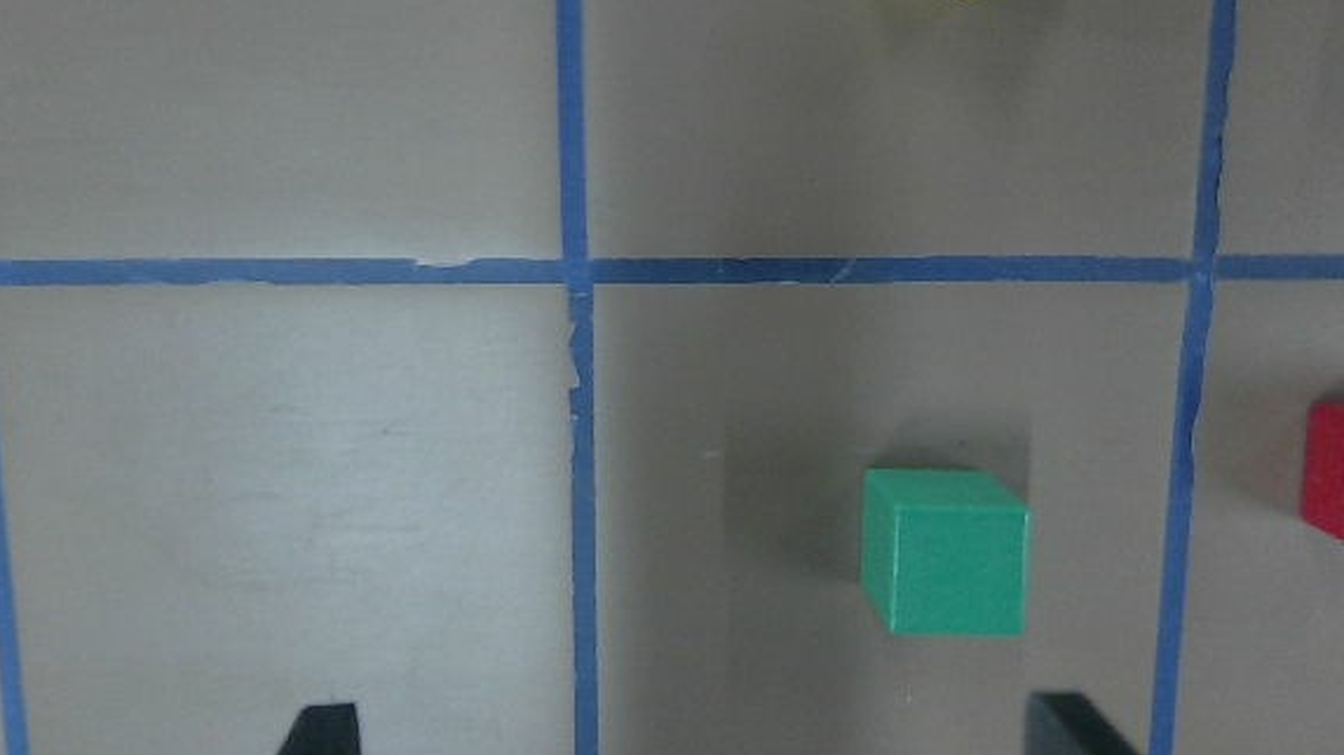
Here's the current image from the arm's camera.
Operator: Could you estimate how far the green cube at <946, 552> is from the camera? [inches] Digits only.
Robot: 15.2
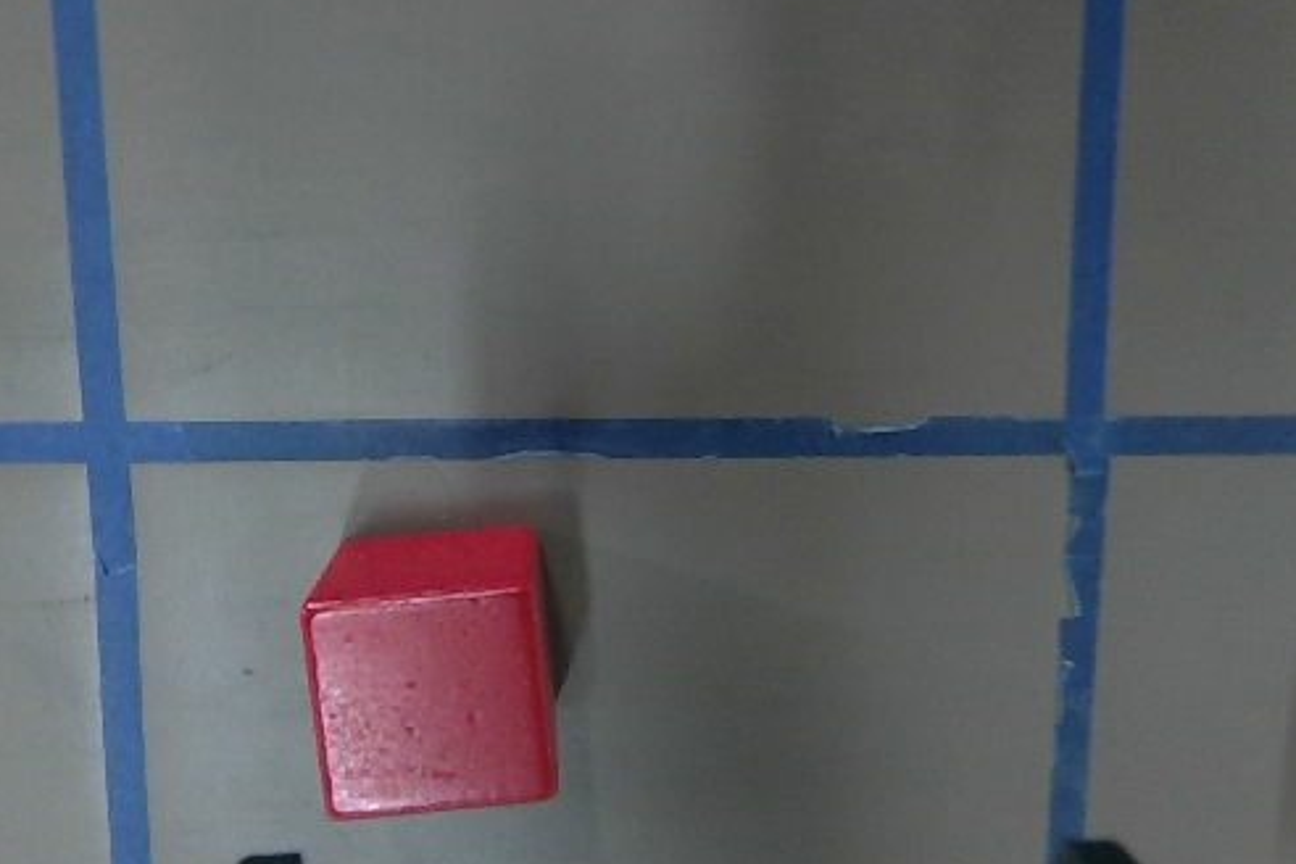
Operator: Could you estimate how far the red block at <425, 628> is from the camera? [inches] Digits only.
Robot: 9.8
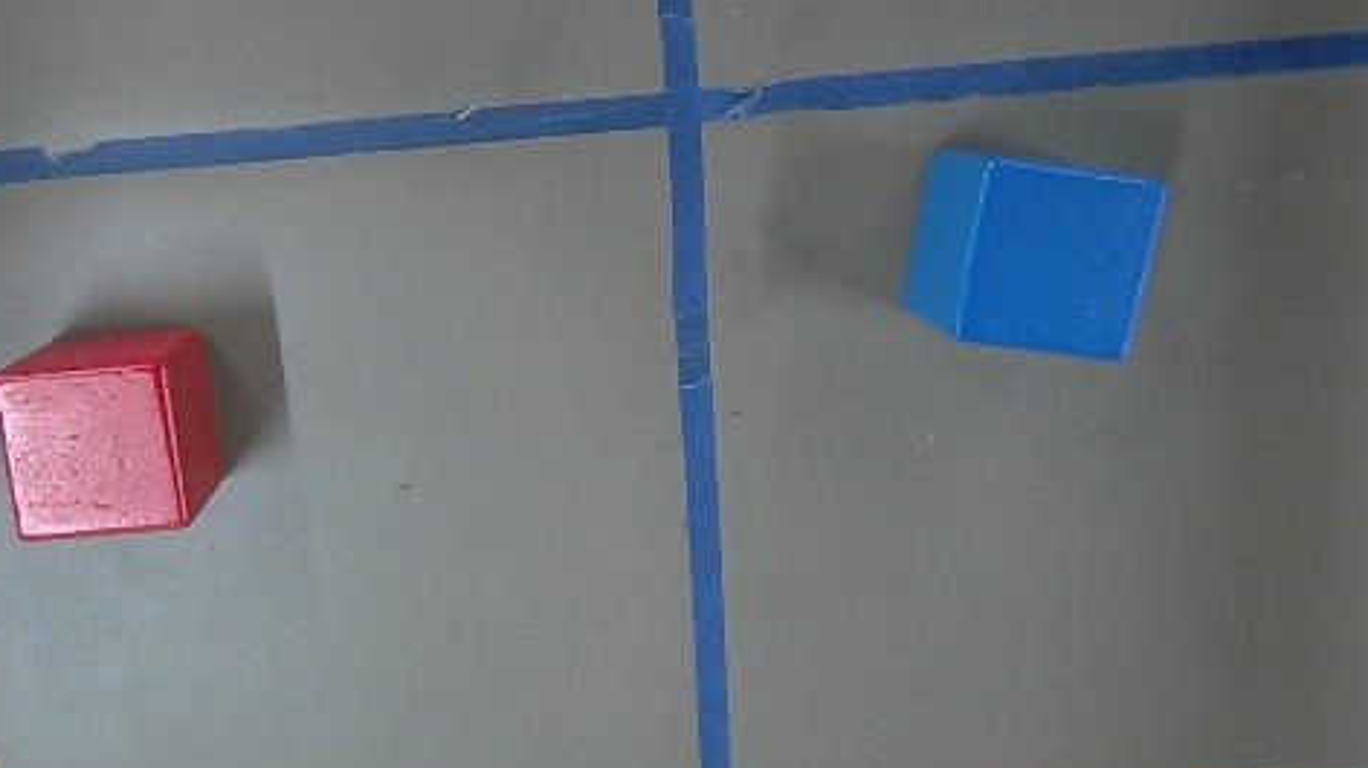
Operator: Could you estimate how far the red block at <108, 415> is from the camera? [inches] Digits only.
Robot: 14.4
